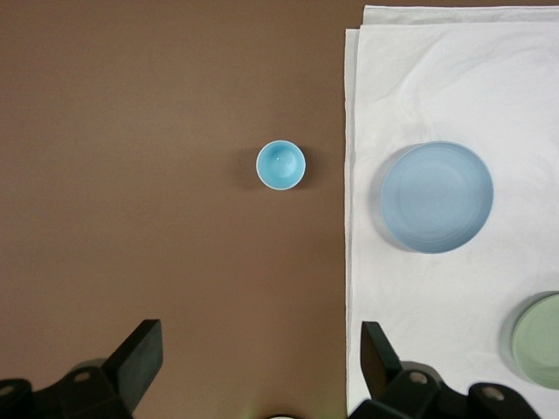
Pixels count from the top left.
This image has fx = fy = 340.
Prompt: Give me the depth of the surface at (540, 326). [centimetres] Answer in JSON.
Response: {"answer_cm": 63}

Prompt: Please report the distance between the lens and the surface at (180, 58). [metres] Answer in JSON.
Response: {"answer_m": 0.58}

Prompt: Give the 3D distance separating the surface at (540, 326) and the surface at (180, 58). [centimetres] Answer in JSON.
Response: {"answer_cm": 82}

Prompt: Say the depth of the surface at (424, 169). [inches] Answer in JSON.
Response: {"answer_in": 23}

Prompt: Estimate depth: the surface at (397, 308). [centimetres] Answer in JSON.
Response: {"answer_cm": 64}

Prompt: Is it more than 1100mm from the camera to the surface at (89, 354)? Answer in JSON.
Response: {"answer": false}

